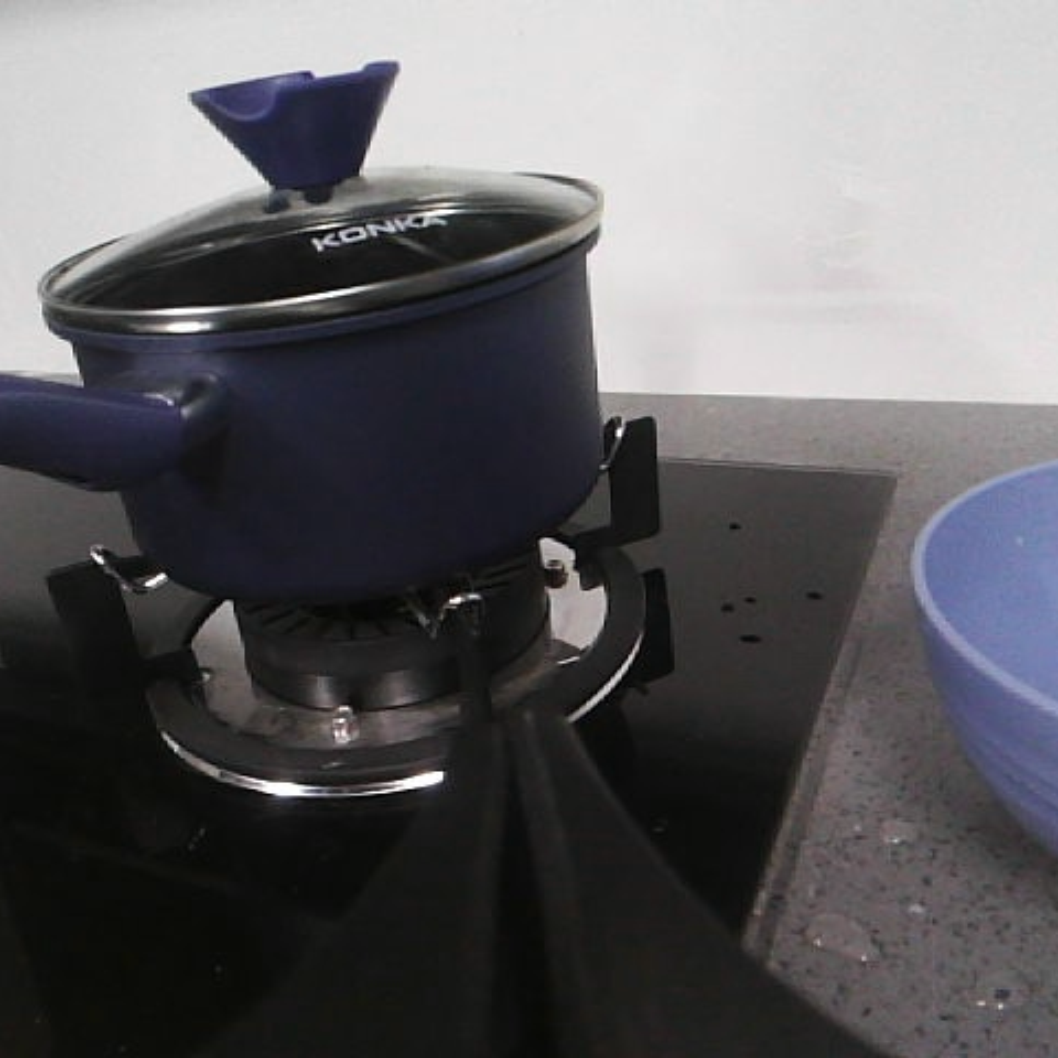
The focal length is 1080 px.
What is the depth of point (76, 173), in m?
0.698
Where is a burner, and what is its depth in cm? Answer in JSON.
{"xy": [325, 726], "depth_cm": 33.9}
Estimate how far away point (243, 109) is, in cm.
30.7
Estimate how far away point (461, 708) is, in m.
0.317
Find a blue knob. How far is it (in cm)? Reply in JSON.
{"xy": [300, 126], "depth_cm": 30.4}
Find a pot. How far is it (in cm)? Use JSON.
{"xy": [336, 402], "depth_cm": 27.5}
